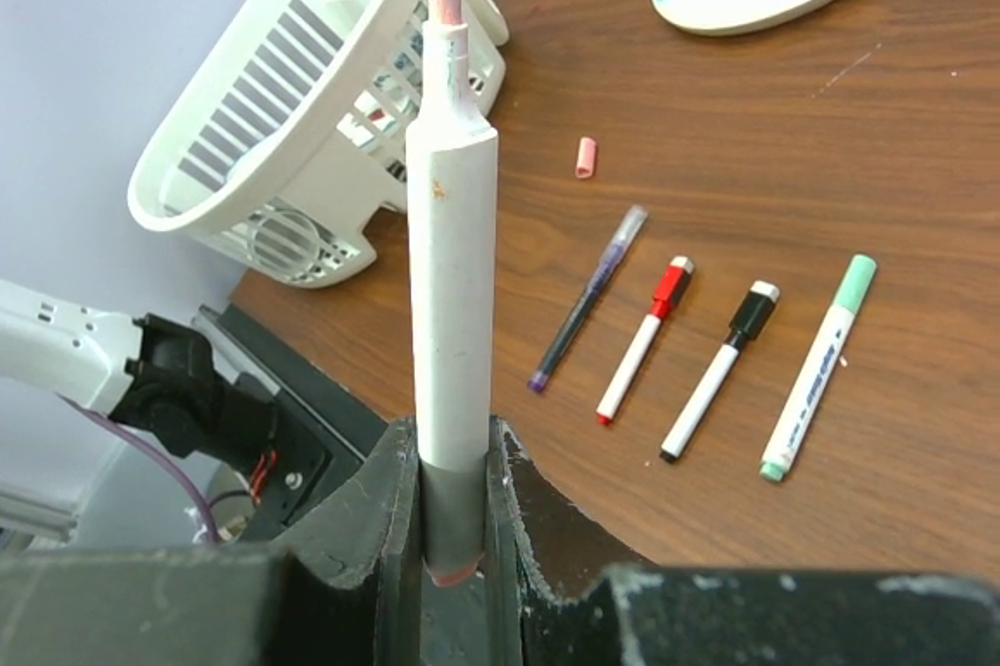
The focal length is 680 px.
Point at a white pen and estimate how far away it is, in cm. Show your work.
Location: (786, 437)
Edges: (769, 479), (867, 256)
Size in pixels = √((867 - 769)² + (479 - 256)²) = 244 px
Real size ≈ 12.4 cm
Distance from the camera = focal length × real size / size in pixels = 680 × 12.4 / 244 = 34.6 cm
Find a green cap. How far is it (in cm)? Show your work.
Location: (859, 273)
Edges: (844, 308), (867, 257)
Size in pixels = √((867 - 844)² + (308 - 257)²) = 56 px
Real size ≈ 2.9 cm
Distance from the camera = focal length × real size / size in pixels = 680 × 2.9 / 56 = 35.2 cm
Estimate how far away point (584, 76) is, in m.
0.57
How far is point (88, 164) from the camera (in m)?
0.72
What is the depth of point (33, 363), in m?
0.46
